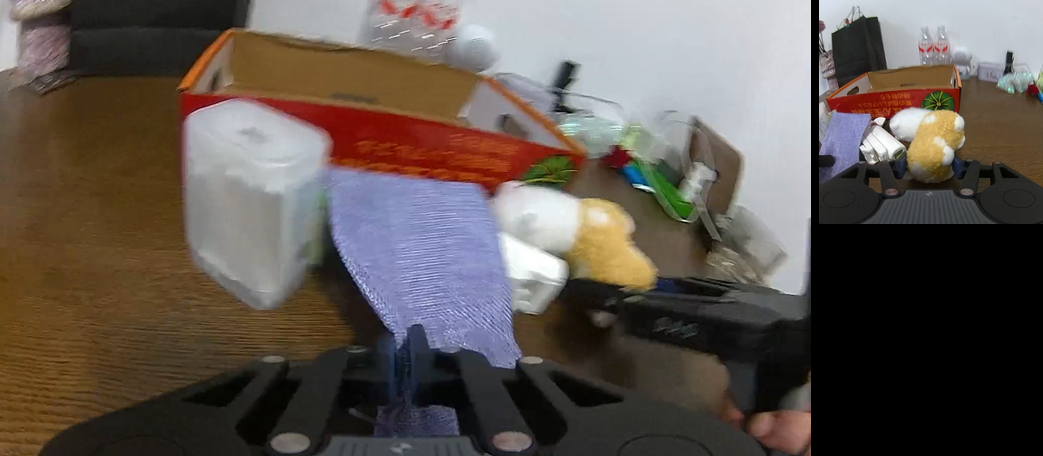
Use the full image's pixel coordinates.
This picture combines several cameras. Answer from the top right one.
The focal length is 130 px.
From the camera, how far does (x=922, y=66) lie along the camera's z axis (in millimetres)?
418

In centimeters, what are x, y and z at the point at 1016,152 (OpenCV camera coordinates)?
(13.9, 6.3, 16.8)

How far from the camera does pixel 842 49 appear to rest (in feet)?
1.42

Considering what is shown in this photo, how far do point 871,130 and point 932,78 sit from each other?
0.30 metres

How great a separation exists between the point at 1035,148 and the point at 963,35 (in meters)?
0.49

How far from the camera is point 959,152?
0.18 meters

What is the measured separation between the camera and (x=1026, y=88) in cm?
34.9

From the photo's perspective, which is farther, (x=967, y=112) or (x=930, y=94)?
(x=967, y=112)

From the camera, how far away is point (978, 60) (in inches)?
20.00

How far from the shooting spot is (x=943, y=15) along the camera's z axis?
42.3cm

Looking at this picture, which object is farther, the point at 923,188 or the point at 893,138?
the point at 893,138

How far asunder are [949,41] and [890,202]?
565 millimetres

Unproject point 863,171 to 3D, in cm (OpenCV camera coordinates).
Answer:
(-4.4, 3.8, 6.9)

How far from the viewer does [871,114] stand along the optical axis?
0.26 metres

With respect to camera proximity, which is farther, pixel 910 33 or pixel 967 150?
pixel 910 33

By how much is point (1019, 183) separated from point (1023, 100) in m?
0.36

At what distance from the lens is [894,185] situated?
58mm

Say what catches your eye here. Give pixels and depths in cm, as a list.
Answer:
- black bag (857, 44): 41.7 cm
- white plastic toy (881, 145): 16.5 cm
